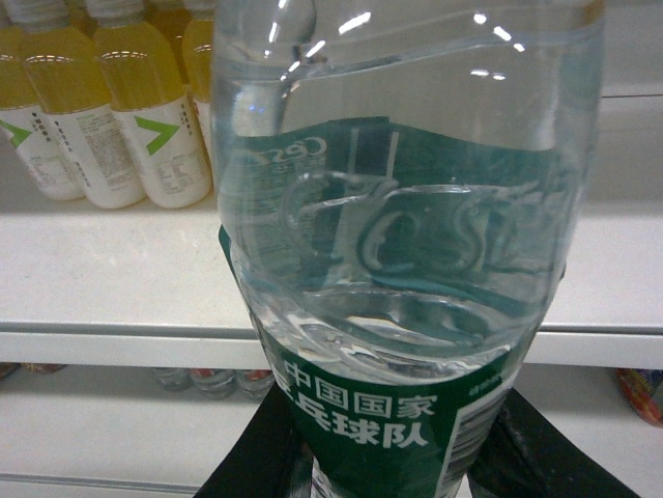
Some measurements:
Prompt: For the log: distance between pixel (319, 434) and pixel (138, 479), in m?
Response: 0.538 meters

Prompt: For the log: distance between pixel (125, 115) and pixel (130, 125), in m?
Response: 0.008 meters

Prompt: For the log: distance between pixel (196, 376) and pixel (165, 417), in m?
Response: 0.071 meters

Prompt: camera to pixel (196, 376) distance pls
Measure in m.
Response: 0.601 meters

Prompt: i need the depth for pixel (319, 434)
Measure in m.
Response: 0.067 meters

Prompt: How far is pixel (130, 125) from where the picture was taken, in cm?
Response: 34.5 centimeters

